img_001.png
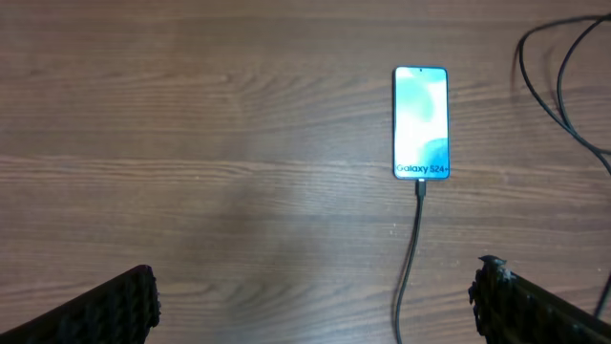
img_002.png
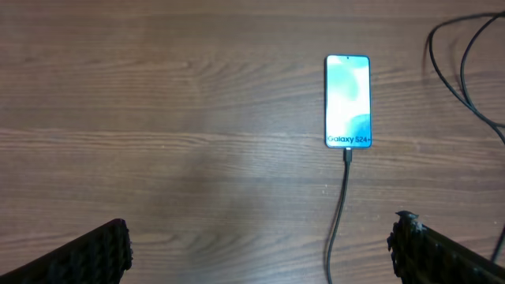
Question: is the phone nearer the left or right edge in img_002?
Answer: right

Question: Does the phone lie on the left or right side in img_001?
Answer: right

